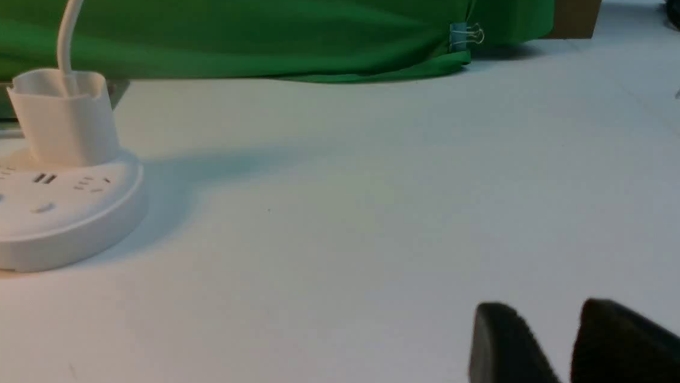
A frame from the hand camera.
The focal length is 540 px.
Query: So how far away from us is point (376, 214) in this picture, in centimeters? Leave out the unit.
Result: 41.9
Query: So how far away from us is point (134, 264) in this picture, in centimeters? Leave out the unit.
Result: 36.7
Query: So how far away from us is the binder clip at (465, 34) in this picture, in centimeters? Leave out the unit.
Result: 64.4
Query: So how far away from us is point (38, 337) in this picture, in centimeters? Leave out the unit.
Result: 31.3
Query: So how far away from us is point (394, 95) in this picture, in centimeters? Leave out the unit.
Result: 60.8
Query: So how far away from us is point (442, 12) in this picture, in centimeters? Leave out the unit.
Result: 62.7
